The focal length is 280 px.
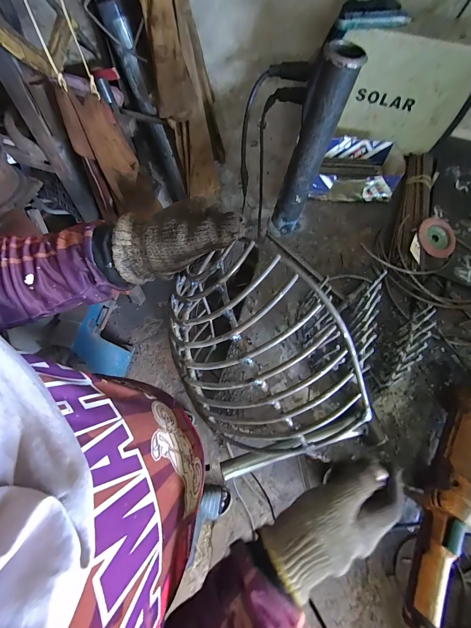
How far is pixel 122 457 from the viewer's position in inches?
9.87

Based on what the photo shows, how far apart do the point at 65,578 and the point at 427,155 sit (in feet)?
3.060

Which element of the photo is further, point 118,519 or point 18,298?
point 18,298

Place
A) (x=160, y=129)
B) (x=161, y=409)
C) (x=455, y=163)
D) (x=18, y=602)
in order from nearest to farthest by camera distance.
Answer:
(x=18, y=602) < (x=161, y=409) < (x=455, y=163) < (x=160, y=129)

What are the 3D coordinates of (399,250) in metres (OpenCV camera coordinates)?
(0.329, -0.128, 0.559)

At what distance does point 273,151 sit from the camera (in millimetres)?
1022

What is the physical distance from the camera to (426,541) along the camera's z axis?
1.142 feet

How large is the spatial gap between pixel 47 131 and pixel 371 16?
0.750 metres

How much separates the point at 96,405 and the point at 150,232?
0.170 metres

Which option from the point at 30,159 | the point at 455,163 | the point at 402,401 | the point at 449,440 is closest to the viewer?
the point at 449,440

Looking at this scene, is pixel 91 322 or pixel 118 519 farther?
pixel 91 322

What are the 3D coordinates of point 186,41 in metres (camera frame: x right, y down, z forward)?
(-0.124, -0.689, 0.703)

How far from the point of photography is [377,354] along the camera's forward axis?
0.489m

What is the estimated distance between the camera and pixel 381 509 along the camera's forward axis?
275mm

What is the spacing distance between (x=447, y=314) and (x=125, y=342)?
4.230 feet

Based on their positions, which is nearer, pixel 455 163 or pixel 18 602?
pixel 18 602

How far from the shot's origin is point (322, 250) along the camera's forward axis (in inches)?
23.11

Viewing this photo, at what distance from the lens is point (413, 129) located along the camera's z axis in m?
0.650

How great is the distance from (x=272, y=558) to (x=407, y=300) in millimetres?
486

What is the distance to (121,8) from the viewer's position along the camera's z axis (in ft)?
2.377

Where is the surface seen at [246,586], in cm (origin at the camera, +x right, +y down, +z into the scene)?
(1.0, 24.1, 24.6)

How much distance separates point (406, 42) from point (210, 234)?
641 millimetres

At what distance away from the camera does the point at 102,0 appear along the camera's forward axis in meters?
0.698
